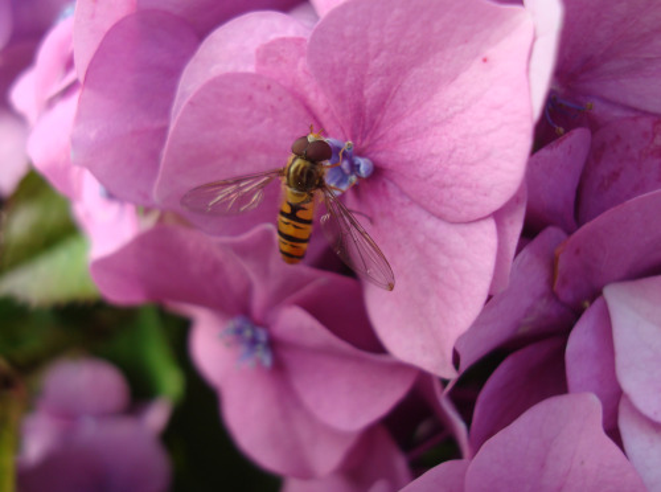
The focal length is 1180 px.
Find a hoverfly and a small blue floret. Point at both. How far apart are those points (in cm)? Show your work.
Hoverfly: pixel (300, 209), depth ≈ 8.9 cm
Small blue floret: pixel (347, 167), depth ≈ 9.0 cm
Gap across the image ≈ 0.5 cm
Depth gap = 9.0 − 8.9 = 0.1 cm
Straight-line distance = √(gap across the image² + depth gap²) = √(0.5² + 0.1²) = 0.5 cm
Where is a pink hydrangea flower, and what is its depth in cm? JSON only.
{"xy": [269, 341], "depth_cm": 10.4}
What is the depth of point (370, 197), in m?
0.091
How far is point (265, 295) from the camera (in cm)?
10.0
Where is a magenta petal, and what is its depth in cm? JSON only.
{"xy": [427, 278], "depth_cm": 8.7}
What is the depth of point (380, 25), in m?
0.082
